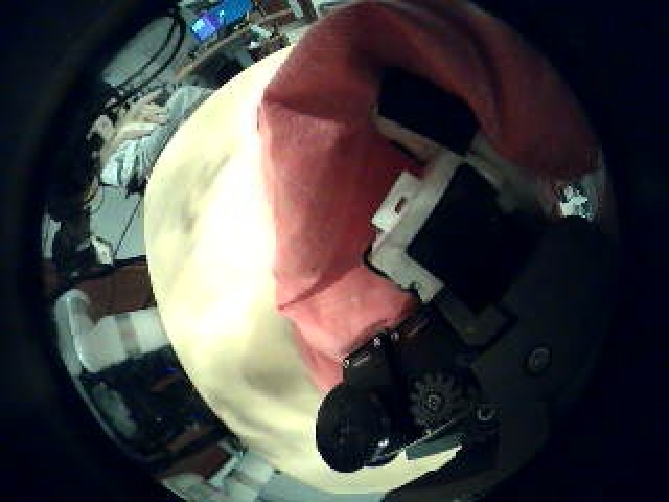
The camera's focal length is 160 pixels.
Estimate the distance that separates the spot at pixel column 203, row 360 and the spot at pixel column 218, row 285. Give it in m. Number only. Answer: 0.154
Estimate the distance that separates the spot at pixel column 260, row 260 and the spot at pixel column 239, row 166. Give it in m. Number only. Answer: 0.119
How far back from the lens is the spot at pixel column 210, row 295, in m? Number only. Answer: 0.166
what depth is the spot at pixel column 260, row 260 at
Give it in m. Number only. Answer: 0.149
